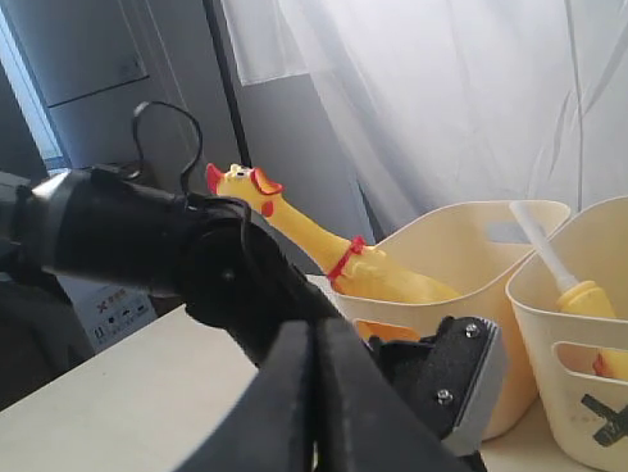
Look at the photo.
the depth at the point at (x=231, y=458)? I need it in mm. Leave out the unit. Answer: 75
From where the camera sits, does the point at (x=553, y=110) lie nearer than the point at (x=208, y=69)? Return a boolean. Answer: true
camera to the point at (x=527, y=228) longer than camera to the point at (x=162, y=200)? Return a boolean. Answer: true
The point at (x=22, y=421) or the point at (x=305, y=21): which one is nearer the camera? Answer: point at (x=22, y=421)
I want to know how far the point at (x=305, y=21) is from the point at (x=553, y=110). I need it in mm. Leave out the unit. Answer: 507
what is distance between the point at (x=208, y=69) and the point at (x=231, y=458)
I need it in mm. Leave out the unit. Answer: 1704
